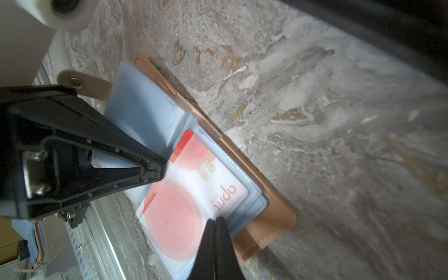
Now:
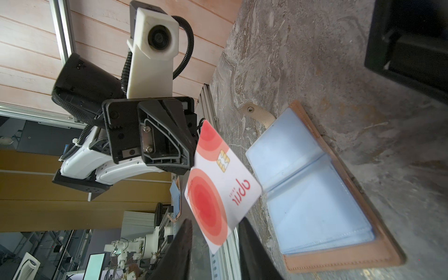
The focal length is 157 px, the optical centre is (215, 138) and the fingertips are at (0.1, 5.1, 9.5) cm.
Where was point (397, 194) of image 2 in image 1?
[263, 161]
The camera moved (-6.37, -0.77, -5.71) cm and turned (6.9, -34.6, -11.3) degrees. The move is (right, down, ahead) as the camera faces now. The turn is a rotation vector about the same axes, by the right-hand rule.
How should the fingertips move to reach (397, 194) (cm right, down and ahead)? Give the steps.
Match in image 1: (263, 161)
Lens distortion: small
Corrected for the turn = (263, 161) rotated by (-6.9, 34.6, 11.3) degrees = (405, 227)
Shift in y = 227 - 194 = 33 px
Pixels from centre = 227 - 138 = 89 px
Depth = (focal length * move down - pixels from centre * move ahead) / shift = (157 * (-0.77) - 89 * (-5.71)) / 33 = (-120.89 - (-508.19)) / 33 = 387.3 / 33 = 11.7 cm
Right of the camera ≈ 13.6 cm
Down from the camera ≈ 4.0 cm
Offset = (right, down, depth) - fingertips = (13.6, 4.0, 11.7) - (0.1, 5.1, 9.5) = (13.5, -1.1, 2.2) cm
Between the fingers? no
